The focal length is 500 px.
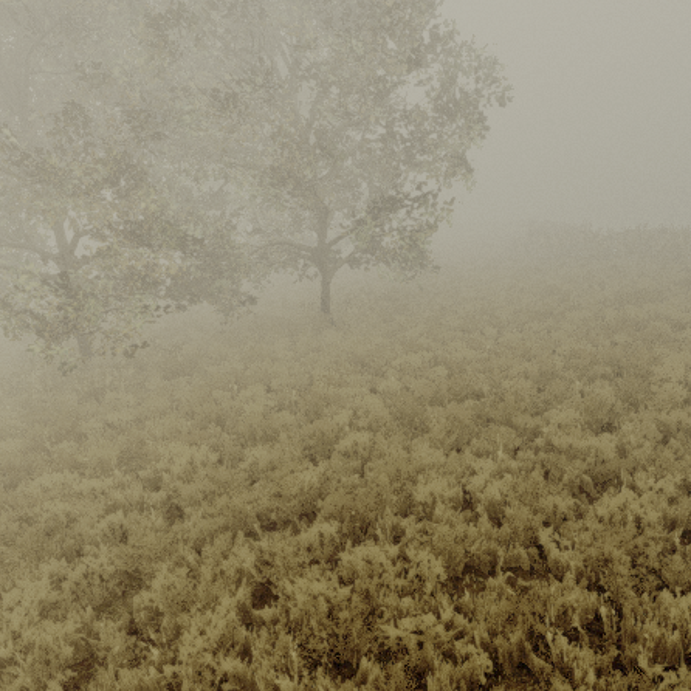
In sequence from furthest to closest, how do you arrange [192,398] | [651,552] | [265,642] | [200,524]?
[192,398]
[200,524]
[651,552]
[265,642]

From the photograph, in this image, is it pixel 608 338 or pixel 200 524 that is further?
pixel 608 338

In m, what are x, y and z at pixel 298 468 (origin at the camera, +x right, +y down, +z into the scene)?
(-0.64, 1.75, 7.00)

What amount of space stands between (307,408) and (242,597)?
5.02 meters

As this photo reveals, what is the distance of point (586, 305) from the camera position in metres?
14.8

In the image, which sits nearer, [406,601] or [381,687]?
[381,687]

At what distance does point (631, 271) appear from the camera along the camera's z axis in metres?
20.9

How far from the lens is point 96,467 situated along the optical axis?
8.13 m

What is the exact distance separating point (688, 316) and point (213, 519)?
12.6 meters

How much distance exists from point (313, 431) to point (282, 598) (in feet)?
13.6

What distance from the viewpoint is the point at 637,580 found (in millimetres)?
4447

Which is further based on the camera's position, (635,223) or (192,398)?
(635,223)

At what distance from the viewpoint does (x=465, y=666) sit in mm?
3773

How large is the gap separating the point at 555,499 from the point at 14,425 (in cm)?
1013

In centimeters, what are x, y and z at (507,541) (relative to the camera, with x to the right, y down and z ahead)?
(183, 221, 534)

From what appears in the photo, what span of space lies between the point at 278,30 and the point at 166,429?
13453 mm

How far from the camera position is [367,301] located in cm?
1938

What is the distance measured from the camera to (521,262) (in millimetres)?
28548

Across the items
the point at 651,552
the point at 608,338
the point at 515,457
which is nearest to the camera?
the point at 651,552

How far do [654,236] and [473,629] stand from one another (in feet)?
94.0

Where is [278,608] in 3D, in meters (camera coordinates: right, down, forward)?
(-0.64, 2.58, 4.82)

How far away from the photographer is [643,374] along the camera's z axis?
9.30 meters

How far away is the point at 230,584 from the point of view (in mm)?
5075
